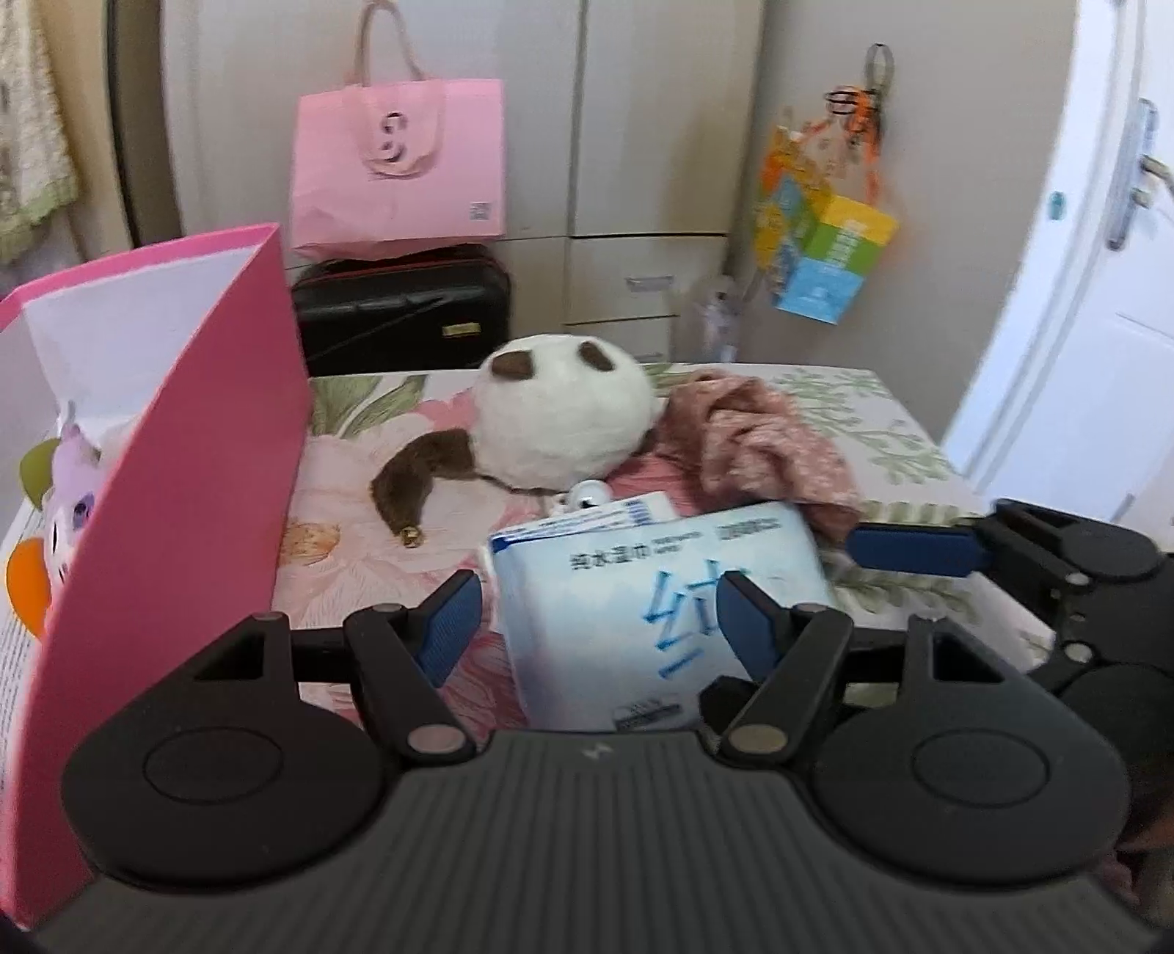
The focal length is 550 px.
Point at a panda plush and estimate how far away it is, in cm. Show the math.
Pixel: (564, 405)
Opposite edges: (376, 475), (646, 376)
Apparent size = √((646 − 376)² + (475 − 376)²) = 288 px
Physical size ≈ 12.5 cm
Distance = focal length × physical size ÷ apparent size = 550 × 12.5 ÷ 288 = 23.9 cm
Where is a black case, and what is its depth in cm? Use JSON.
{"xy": [430, 310], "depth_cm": 71.3}
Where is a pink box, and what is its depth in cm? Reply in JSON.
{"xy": [177, 551], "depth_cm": 11.8}
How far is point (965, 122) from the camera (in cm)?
44.8
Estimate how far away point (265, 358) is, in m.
0.205
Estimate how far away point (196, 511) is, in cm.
13.2
